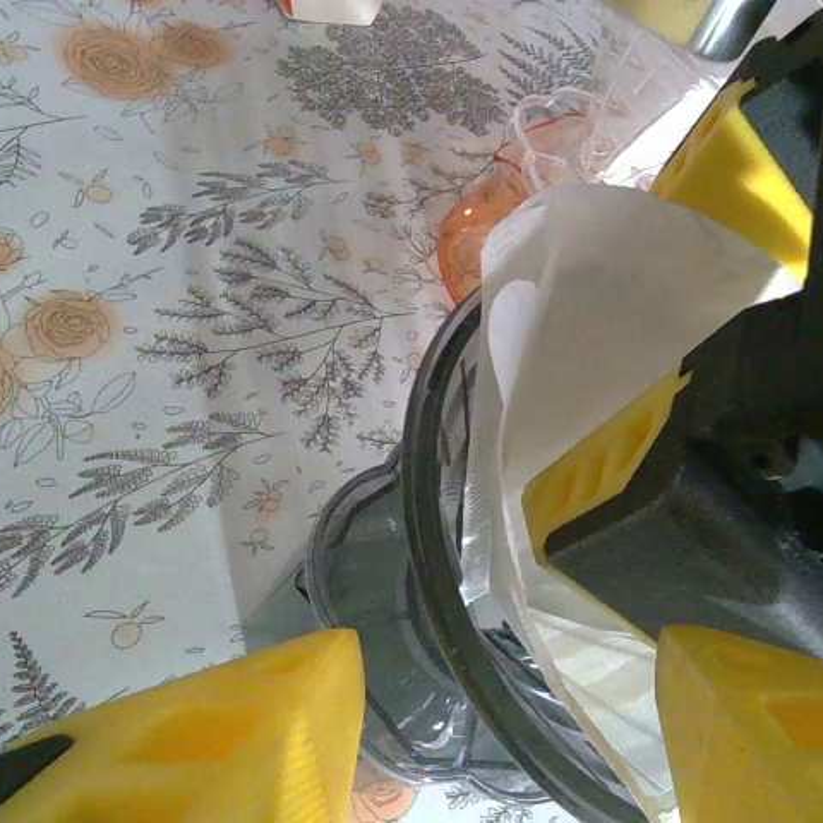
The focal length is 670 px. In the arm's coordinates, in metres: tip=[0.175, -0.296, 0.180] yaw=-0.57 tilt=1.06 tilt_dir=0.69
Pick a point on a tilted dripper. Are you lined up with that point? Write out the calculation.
Tilted dripper: at (372, 582)
Going straight down, the gripper lands at: (509, 658)
Offset right in the image ~ 0.000 m
Offset up in the image ~ 0.028 m
Image right, in the arm's axes = (cos(yaw), sin(yaw)) = (cos(-0.57), sin(-0.57)) = (0.842, -0.540)
Image up, in the arm's axes = (-sin(yaw), cos(yaw)) = (0.540, 0.842)
Move = offset right * image right + offset up * image up = 0.000 * (0.842, -0.540) + 0.028 * (0.540, 0.842) = (0.015, 0.024) m
Target = tip + move = (0.175, -0.296) + (0.015, 0.024) = (0.190, -0.272) m
Length of the move = sqrt(0.015**2 + 0.024**2) = 0.028 m
Lined up (within 0.02 m)? 0.028 >= 0.02, so no
